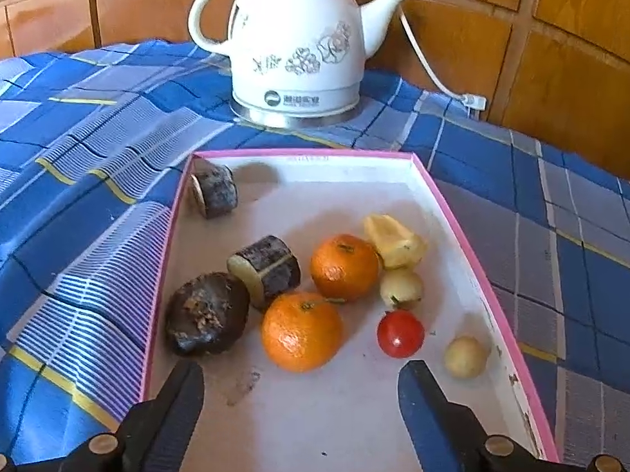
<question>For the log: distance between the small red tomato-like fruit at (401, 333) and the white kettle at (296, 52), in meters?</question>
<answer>roughly 0.289 meters</answer>
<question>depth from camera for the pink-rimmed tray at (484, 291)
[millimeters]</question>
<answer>It's about 219 millimeters away.</answer>
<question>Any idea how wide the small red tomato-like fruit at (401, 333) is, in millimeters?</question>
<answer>25 millimeters, roughly.</answer>
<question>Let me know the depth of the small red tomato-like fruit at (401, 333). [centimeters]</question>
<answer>The camera is 19.9 centimeters from the small red tomato-like fruit at (401, 333).</answer>
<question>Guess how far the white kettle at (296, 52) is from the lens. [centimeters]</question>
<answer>Its depth is about 34.8 centimeters.</answer>
